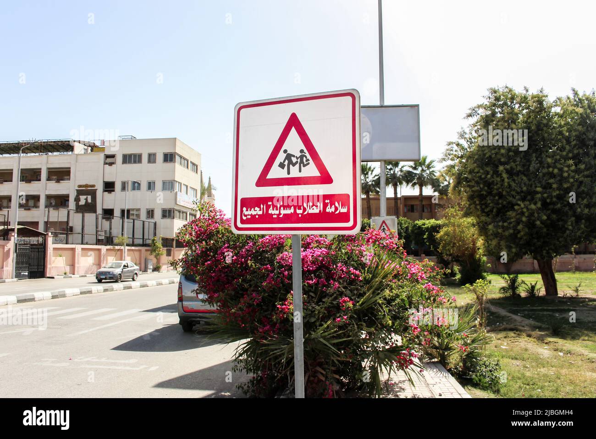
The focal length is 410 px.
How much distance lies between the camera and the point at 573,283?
20.9 meters

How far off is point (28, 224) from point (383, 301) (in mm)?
62509

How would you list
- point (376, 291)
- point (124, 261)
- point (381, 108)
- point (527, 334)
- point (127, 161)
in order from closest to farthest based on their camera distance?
point (376, 291) < point (527, 334) < point (381, 108) < point (124, 261) < point (127, 161)

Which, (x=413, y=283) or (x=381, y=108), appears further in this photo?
(x=381, y=108)

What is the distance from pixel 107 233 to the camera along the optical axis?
51.1m

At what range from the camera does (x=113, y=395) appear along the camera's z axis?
5078 millimetres

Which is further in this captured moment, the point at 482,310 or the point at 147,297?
the point at 147,297

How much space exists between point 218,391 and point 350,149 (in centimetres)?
411

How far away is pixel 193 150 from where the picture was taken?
59125 millimetres

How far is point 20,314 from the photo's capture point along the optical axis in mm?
12352

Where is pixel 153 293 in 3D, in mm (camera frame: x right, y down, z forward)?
(-7039, 3592, 20188)

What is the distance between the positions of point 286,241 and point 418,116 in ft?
27.0

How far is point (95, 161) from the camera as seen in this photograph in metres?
54.4

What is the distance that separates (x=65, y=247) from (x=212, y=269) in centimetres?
3315

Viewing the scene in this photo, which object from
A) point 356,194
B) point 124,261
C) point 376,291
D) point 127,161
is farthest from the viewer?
point 127,161

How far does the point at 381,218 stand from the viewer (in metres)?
10.2

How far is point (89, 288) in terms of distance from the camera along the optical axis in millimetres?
19797

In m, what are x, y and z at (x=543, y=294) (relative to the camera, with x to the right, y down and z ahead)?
(9.34, 2.85, 15.70)

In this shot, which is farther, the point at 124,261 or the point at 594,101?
the point at 124,261

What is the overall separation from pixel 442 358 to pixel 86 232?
5523cm

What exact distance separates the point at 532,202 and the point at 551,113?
308cm

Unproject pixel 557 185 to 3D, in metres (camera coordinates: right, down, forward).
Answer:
(7.71, -1.02, 12.30)

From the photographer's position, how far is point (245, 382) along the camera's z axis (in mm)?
5133
